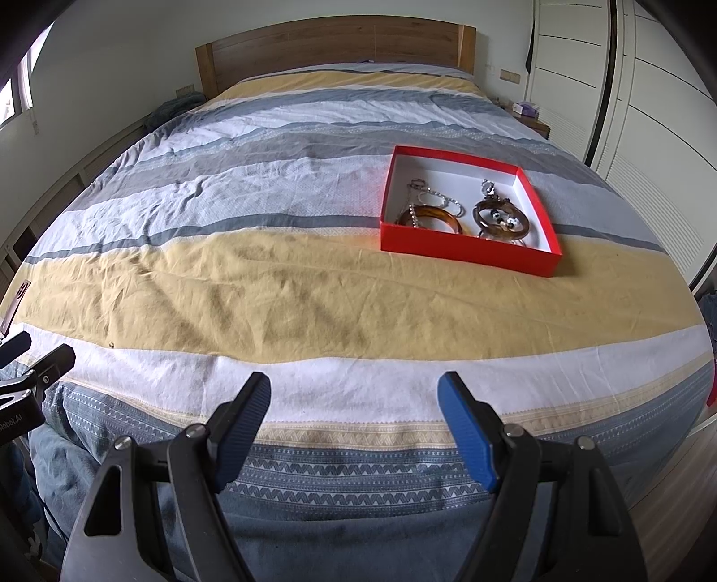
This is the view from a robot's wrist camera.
[request] What's the 3D distance pixel x=249, y=496 to pixel x=565, y=289? In millimetres, please.
[reply] 347 mm
[request] the depth at pixel x=565, y=289? In millimetres, please.
[reply] 239 mm
[request] Report the depth value at pixel x=504, y=87. In millimetres, please.
[reply] 1315 mm
[request] what depth is pixel x=482, y=322 at
In millimetres, please.
[reply] 219 mm
[request] Is pixel x=445, y=125 out past 200 mm from the camera? Return a boolean.
[reply] true
